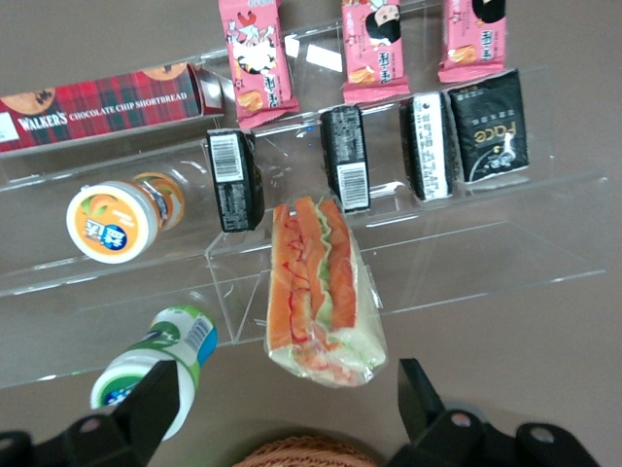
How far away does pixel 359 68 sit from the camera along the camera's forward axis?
0.322 meters

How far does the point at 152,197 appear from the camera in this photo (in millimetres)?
272

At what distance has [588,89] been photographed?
1.253 feet

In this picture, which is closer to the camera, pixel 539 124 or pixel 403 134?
pixel 403 134

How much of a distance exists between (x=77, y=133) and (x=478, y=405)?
0.532m

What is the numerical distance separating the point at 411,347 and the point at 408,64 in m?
0.322

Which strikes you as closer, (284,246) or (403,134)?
(284,246)

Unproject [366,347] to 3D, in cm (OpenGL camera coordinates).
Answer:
(2.6, -5.8, -19.0)

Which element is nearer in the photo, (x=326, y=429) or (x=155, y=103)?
(x=155, y=103)

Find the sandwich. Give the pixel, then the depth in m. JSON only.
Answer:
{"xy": [316, 292], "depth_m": 0.195}

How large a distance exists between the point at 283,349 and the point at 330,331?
2.6 cm

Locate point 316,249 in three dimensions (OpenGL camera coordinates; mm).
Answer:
(1, -9, -220)

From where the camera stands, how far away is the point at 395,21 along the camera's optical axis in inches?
12.18

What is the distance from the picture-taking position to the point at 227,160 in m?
0.265

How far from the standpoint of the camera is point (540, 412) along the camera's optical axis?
481 millimetres

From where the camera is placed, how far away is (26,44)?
1.235 feet

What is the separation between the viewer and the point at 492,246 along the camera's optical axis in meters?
0.425

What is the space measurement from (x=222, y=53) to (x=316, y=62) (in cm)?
9.5
